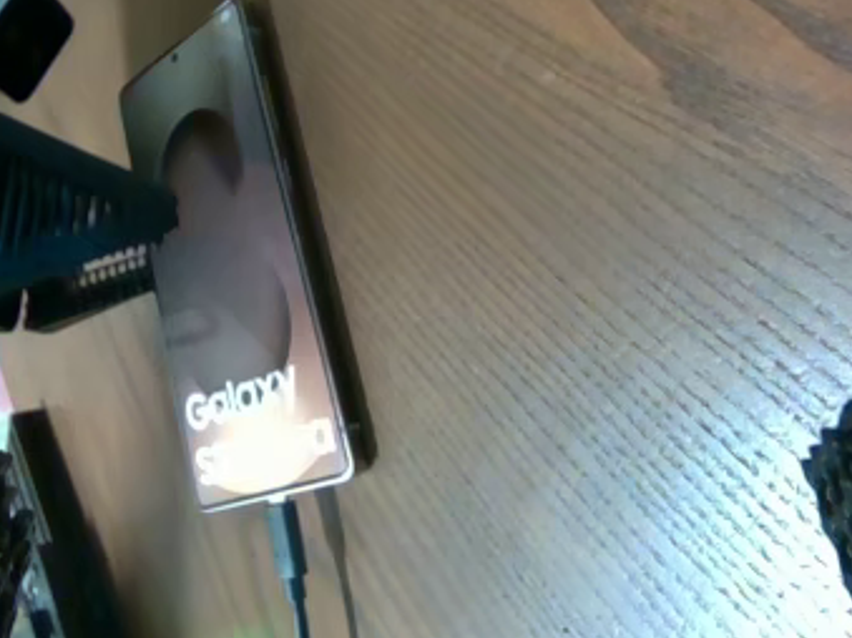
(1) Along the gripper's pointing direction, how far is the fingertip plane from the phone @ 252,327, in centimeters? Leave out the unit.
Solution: 15.4
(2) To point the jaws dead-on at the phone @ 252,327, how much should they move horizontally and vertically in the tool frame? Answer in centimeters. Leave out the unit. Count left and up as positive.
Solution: (+4.5, -7.7)
